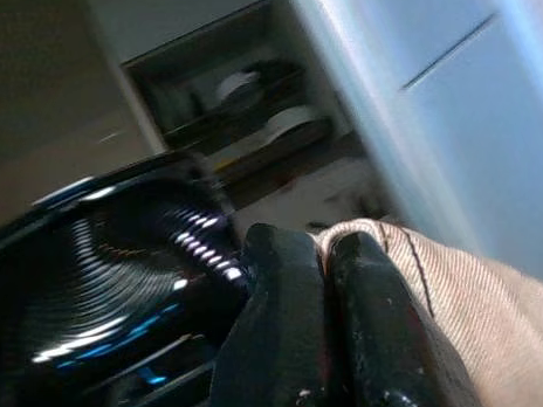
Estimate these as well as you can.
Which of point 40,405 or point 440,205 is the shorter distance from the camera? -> point 440,205
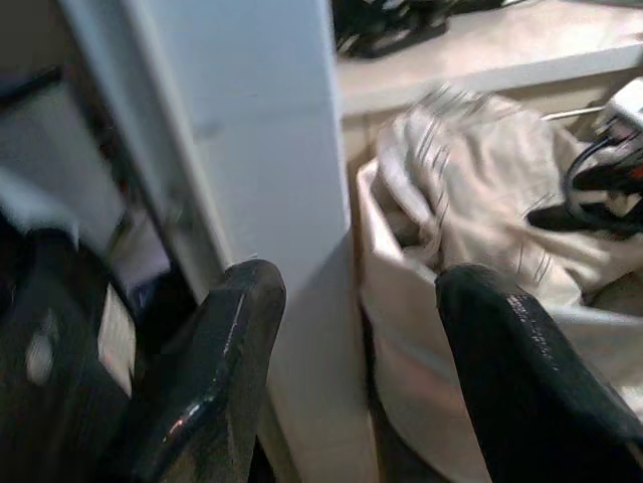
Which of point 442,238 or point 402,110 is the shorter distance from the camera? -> point 442,238
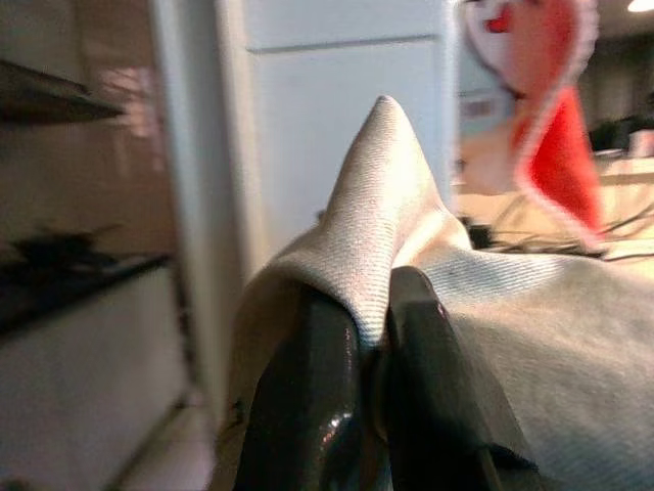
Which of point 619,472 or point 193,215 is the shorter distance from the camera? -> point 619,472
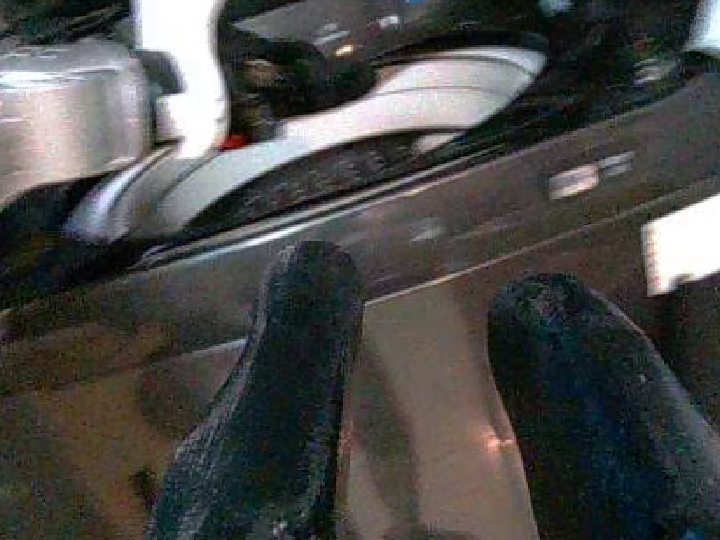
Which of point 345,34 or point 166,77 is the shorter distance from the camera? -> point 166,77
